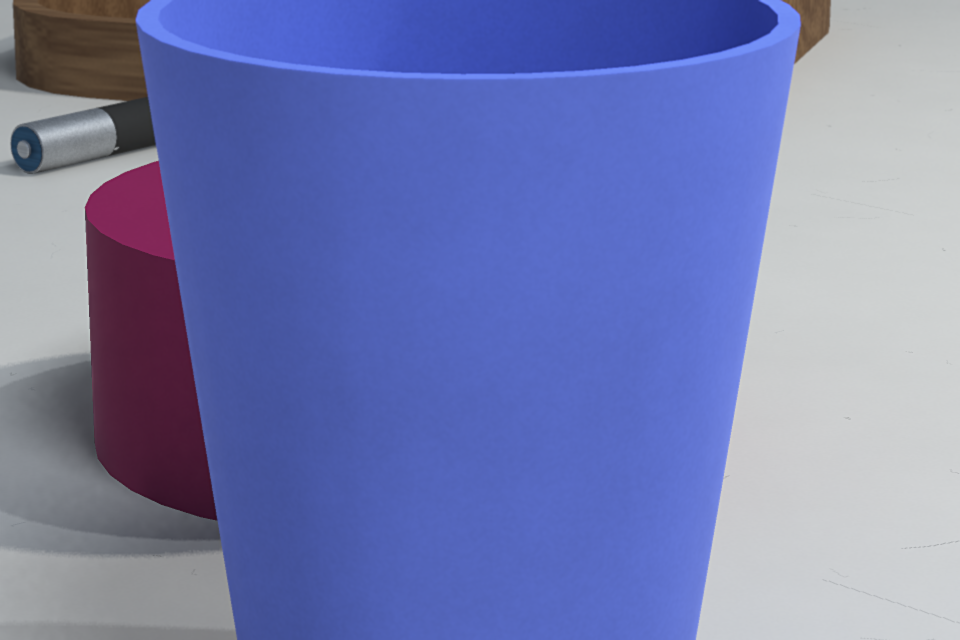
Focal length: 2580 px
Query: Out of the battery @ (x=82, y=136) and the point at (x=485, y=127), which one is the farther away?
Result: The battery @ (x=82, y=136)
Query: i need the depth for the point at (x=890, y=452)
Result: 50.7 cm
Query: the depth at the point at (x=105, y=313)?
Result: 48.2 cm
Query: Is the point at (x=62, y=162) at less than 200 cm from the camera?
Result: Yes
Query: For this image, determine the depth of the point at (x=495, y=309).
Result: 32.6 cm
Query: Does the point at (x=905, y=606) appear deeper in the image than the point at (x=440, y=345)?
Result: Yes
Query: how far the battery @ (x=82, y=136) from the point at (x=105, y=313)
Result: 25.3 cm
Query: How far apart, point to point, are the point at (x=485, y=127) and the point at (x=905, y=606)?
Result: 15.5 cm
